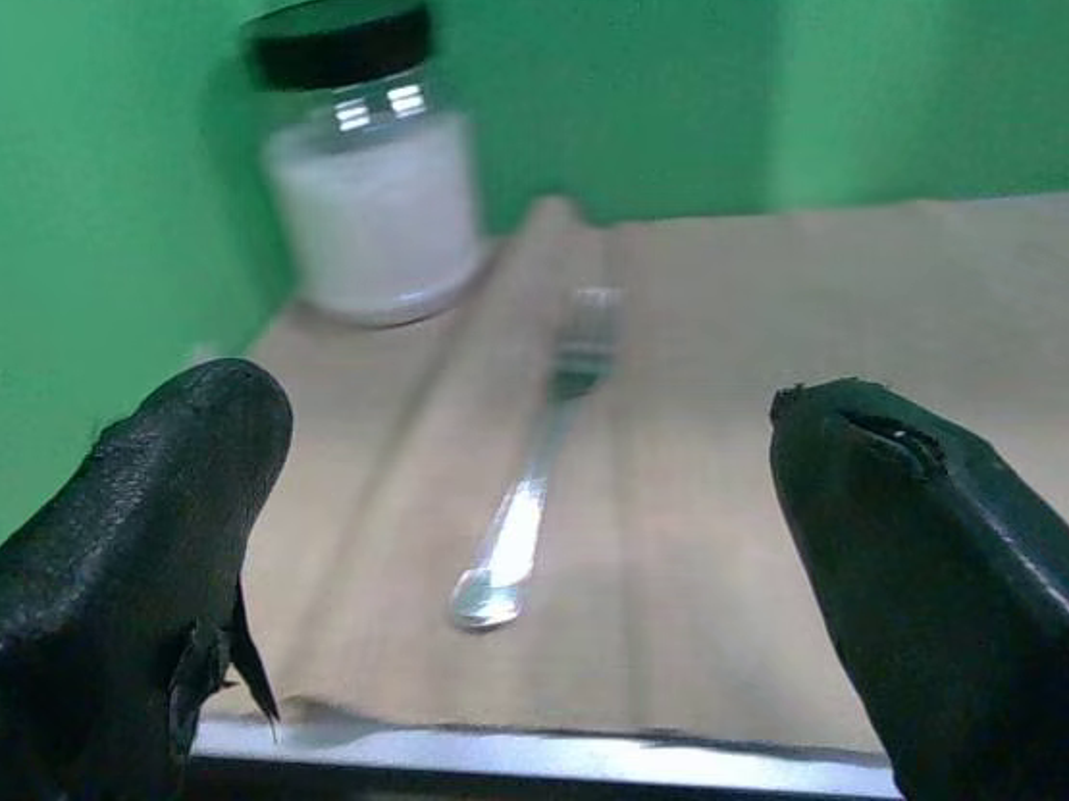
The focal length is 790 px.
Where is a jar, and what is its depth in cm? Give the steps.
Location: (366, 155)
Endpoints: (268, 176), (468, 142)
Span in the image = sqrt((468 - 268)**2 + (176 - 142)**2) = 203 px
Physical span ~ 10.1 cm
Distance = focal length * physical span / span in the image = 790 * 10.1 / 203 = 39.3 cm
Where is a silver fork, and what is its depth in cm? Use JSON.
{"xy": [486, 599], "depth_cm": 26.3}
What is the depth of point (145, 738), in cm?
6.5
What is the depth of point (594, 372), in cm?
35.3
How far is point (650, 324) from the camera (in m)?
0.382
